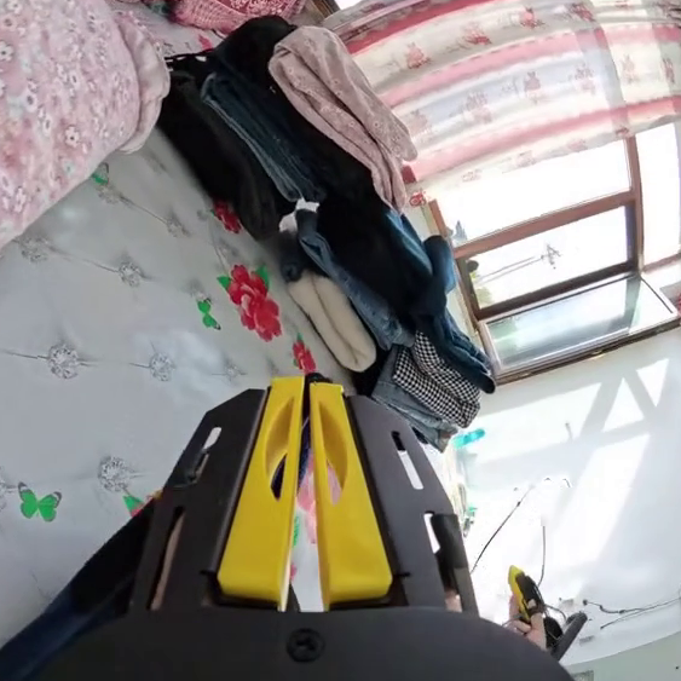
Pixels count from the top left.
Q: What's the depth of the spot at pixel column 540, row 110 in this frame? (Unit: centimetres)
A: 176.4 cm.
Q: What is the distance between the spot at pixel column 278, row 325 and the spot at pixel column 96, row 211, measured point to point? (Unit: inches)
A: 18.4 in.
